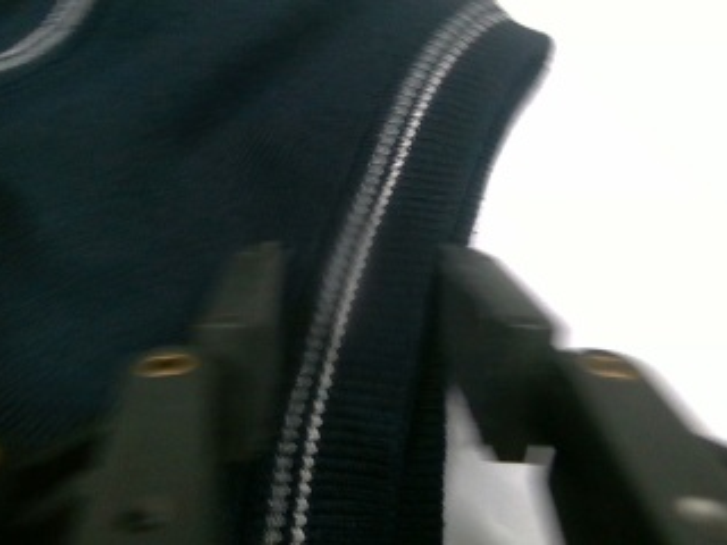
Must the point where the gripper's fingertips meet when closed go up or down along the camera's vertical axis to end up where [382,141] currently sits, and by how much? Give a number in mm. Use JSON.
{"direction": "up", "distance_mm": 36}

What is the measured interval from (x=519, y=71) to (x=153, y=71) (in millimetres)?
113

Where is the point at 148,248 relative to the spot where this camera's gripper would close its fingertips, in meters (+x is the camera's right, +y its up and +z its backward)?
(-0.054, 0.013, -0.010)

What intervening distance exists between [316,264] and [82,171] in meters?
0.085

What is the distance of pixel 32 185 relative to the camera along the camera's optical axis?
133 mm

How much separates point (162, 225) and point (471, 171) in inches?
3.12

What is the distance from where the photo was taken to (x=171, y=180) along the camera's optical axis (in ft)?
0.445

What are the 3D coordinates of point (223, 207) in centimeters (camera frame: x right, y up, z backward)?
(-3.7, 1.7, -12.7)

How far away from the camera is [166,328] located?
10.5 centimetres

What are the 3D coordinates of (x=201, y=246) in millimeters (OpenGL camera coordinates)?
(-41, 7, -121)

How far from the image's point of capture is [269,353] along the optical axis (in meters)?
0.084

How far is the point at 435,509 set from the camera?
8.7 cm

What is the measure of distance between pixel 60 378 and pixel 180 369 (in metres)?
0.051

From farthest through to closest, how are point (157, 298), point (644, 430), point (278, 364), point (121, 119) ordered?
point (121, 119)
point (157, 298)
point (278, 364)
point (644, 430)

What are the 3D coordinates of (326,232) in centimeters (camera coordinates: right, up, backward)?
(-0.8, 0.8, -10.5)

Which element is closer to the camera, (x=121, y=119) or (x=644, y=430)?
(x=644, y=430)

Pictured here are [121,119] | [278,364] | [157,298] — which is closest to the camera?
[278,364]

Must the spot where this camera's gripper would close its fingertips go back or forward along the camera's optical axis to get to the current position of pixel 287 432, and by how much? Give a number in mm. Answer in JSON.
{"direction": "back", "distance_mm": 28}

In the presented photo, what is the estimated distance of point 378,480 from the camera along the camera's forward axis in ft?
0.279

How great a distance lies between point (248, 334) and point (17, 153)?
118 mm

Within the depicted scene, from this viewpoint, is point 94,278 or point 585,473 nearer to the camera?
point 585,473

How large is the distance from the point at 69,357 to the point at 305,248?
57 mm

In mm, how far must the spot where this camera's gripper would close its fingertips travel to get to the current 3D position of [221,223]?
41

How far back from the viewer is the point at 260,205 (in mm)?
122

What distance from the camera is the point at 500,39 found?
0.461 feet

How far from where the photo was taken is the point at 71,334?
0.106m

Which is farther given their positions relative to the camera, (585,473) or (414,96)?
(414,96)
